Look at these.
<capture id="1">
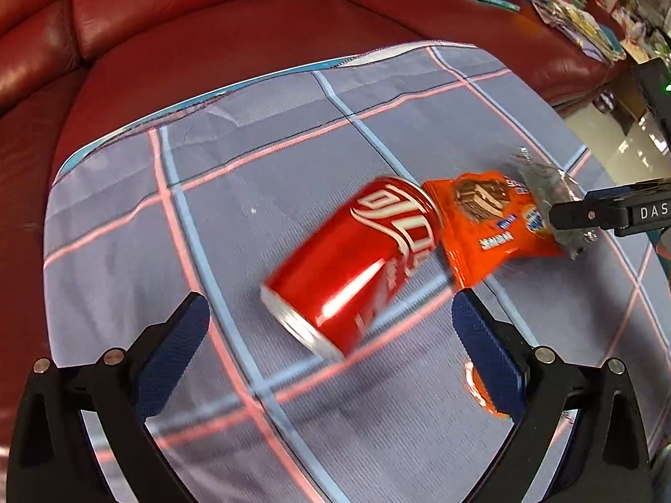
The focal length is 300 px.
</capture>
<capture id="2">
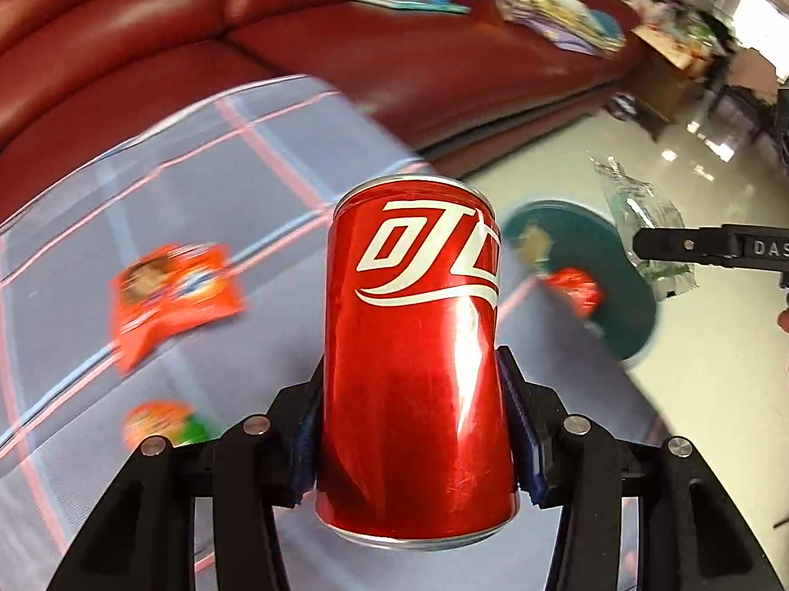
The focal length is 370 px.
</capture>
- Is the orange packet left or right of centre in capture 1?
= right
